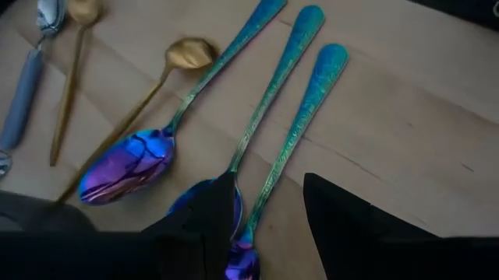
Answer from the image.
Question: Would the left arm have the shorter reach to the teal handle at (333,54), if arms stood at the photo's left and right edges?
Answer: no

Question: Should someone behind the camera, looking the same way, grab the teal handle with their right or left hand if they want to reach across their body?
Answer: left

